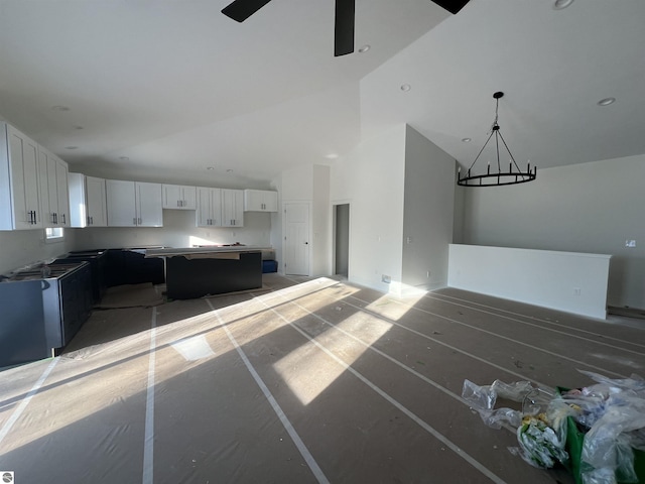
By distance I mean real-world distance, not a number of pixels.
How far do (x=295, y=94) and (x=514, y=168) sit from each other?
15.6 ft

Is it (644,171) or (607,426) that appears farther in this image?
(644,171)

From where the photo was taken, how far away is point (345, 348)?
3.14 m

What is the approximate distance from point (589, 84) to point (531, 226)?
126 inches

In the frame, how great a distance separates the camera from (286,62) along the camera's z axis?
293cm

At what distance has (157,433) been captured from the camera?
1880mm

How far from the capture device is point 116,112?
3.30 metres

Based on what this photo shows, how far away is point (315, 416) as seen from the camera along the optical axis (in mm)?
2057

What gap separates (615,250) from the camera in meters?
4.89

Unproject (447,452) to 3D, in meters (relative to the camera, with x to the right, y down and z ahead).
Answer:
(0.79, 1.33, 1.75)

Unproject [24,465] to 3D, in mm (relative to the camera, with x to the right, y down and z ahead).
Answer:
(-1745, 1308, 1627)

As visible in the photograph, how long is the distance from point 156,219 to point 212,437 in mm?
5955

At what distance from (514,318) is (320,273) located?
4355 mm

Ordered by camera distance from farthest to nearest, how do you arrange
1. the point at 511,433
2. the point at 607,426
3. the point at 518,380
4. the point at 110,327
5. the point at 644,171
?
1. the point at 644,171
2. the point at 110,327
3. the point at 518,380
4. the point at 511,433
5. the point at 607,426

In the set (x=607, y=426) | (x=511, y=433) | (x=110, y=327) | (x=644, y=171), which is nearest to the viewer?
(x=607, y=426)

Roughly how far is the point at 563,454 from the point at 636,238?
16.8ft

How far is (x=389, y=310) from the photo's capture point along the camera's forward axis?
4535 millimetres

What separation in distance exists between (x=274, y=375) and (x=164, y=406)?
89 centimetres

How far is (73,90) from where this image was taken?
103 inches

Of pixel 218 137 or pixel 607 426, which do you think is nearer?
pixel 607 426

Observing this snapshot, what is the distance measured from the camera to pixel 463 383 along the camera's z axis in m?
2.47

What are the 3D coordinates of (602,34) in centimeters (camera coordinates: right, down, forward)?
(288, -213, 286)

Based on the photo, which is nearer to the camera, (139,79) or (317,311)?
(139,79)
